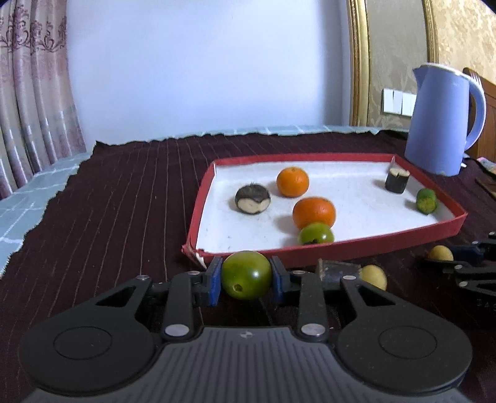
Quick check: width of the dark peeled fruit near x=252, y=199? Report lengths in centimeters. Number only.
4.2
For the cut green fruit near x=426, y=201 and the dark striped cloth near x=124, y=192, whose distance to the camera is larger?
dark striped cloth
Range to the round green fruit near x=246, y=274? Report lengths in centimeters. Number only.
12.3
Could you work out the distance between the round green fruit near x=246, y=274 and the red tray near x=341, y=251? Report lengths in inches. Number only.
4.0
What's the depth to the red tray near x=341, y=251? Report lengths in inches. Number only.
7.2
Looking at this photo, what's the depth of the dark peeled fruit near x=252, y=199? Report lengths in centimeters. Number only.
26.0
